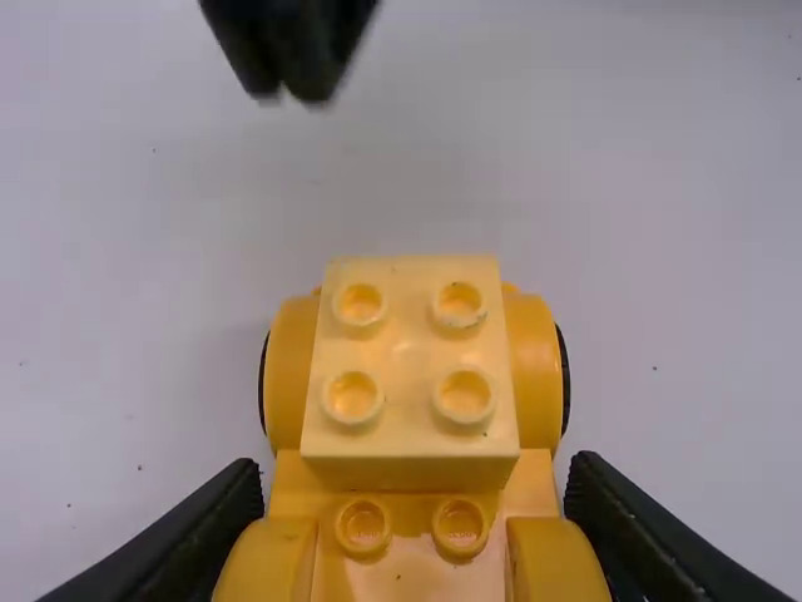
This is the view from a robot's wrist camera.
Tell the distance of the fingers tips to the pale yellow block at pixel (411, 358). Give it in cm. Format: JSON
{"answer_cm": 2.9}
